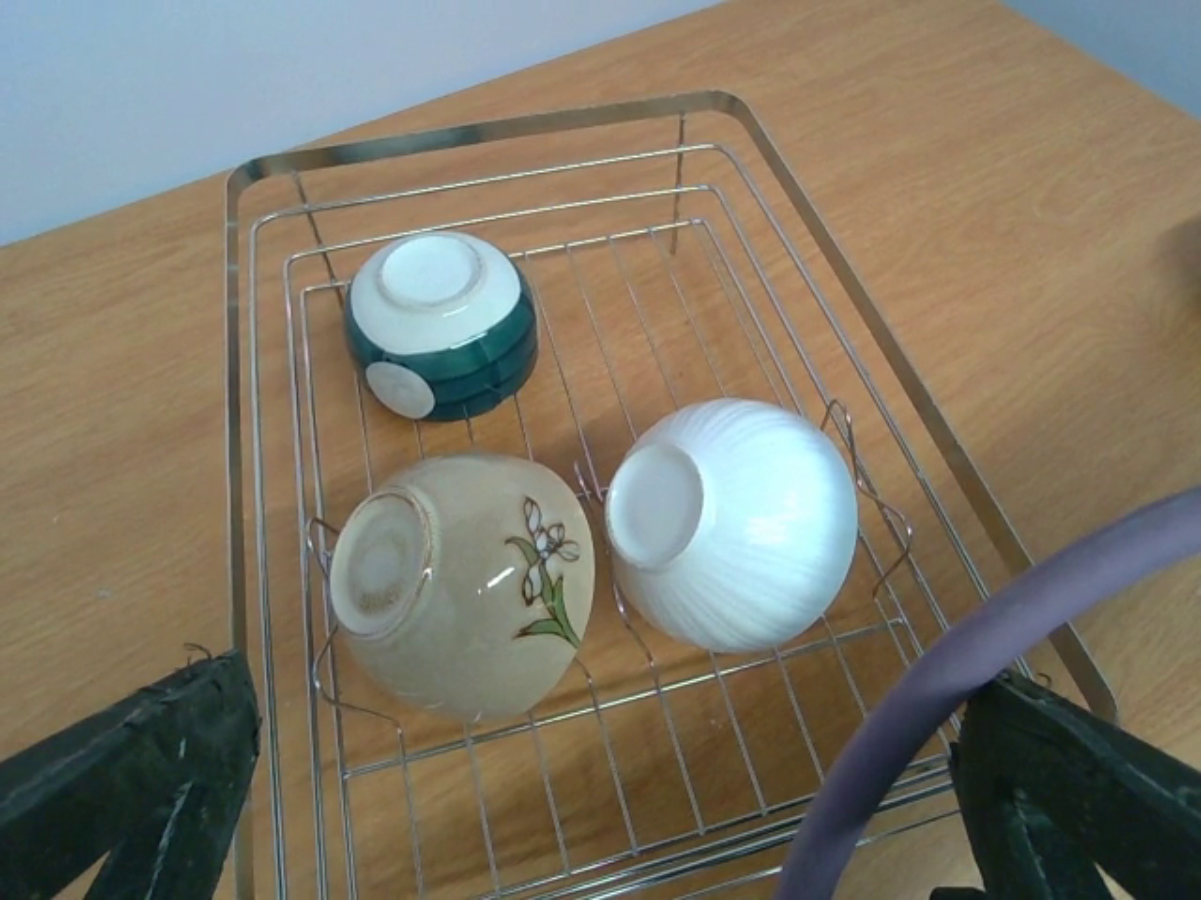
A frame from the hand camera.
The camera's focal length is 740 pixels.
Is the plain white bowl at (732, 510) on the right-hand or left-hand side of the teal-banded bowl at (440, 319) in this picture? Right.
Which is it for the plain white bowl at (732, 510) to reach the rack at (685, 270): farther from the camera, or closer to it? Farther.
If the rack at (685, 270) stays put, which way does the teal-banded bowl at (440, 319) go to reach it, right or left? Right.
Is the teal-banded bowl at (440, 319) narrow enough for the fingers, given they open to 8 cm? Yes or no? No.
Given a 5.1 cm finger opening, is the plain white bowl at (732, 510) narrow enough? Yes or no? No.
